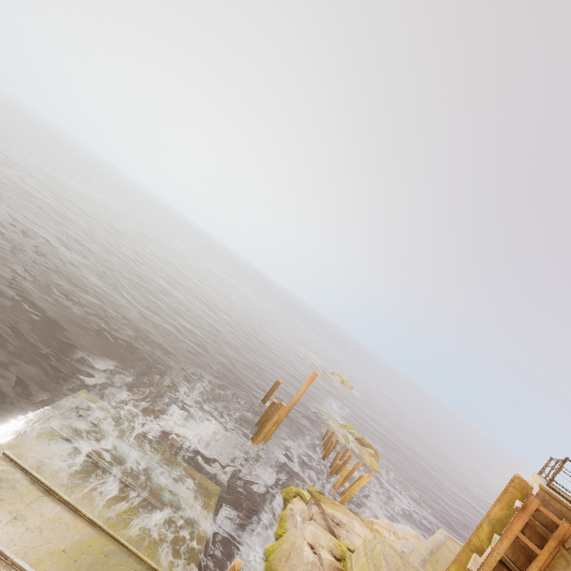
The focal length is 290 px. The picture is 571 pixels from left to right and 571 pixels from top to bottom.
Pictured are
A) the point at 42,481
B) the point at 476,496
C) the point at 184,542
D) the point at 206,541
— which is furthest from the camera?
the point at 476,496

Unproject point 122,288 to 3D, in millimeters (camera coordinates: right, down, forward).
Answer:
(-15425, 296, 27047)

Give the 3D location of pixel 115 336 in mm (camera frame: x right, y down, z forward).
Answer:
(-11153, 3366, 18734)

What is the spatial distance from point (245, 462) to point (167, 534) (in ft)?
24.5

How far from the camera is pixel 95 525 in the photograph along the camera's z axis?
25.3 ft

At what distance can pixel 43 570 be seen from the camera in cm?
630

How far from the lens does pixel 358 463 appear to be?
58.4ft

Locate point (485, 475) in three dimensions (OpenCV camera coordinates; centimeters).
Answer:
(4981, 4715, 7100)

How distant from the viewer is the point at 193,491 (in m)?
10.9

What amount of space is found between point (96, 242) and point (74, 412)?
100 ft

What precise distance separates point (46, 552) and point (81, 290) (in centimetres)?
1871

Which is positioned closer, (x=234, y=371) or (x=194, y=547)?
(x=194, y=547)

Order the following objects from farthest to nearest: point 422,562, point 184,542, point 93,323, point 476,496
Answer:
point 476,496 → point 93,323 → point 422,562 → point 184,542

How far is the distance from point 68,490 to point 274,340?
43.9m

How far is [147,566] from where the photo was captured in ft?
25.2

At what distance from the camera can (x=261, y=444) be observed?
1705cm

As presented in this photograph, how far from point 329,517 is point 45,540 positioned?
10517mm

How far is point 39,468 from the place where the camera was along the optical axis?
8.15 meters

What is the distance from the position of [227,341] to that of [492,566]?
2862 centimetres

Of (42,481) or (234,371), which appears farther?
(234,371)

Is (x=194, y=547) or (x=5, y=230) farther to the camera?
(x=5, y=230)

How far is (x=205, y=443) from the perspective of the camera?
45.8ft

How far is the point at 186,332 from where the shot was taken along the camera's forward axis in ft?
90.5
